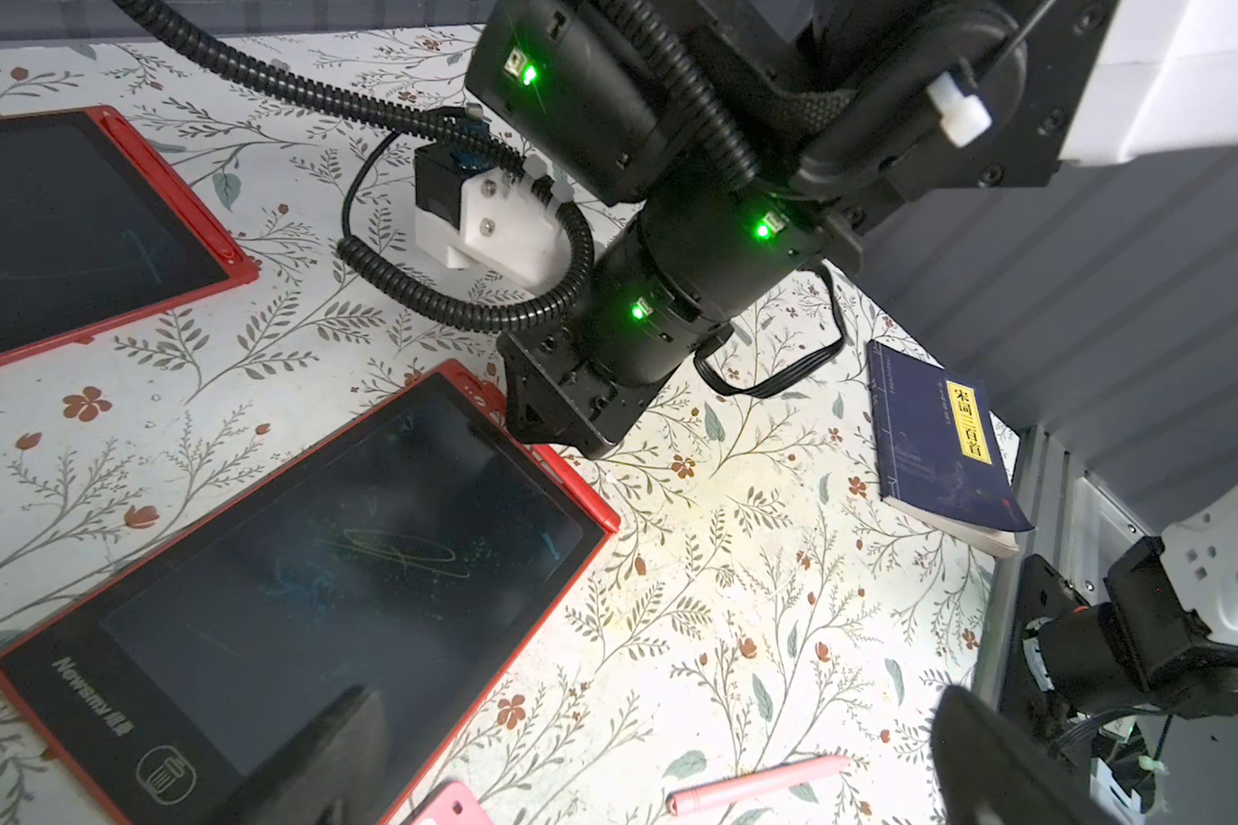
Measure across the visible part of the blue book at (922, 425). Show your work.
Real span ≈ 19.0 cm
Opposite edges: (894, 350), (968, 543)
Apparent span = √((968 − 894)² + (543 − 350)²) = 207 px
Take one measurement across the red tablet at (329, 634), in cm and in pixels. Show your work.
Real span ≈ 14.4 cm
Opposite edges: (238, 496), (422, 774)
Apparent span = √((422 − 238)² + (774 − 496)²) = 333 px
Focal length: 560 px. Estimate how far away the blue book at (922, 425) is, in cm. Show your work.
Depth = focal length × real span / apparent span = 560 × 19.0 / 207 = 51.4 cm
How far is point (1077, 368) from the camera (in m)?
0.614
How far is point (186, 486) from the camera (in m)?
0.258
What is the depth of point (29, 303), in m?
0.266
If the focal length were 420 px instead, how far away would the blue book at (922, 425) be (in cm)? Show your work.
Depth = focal length × real span / apparent span = 420 × 19.0 / 207 = 38.6 cm
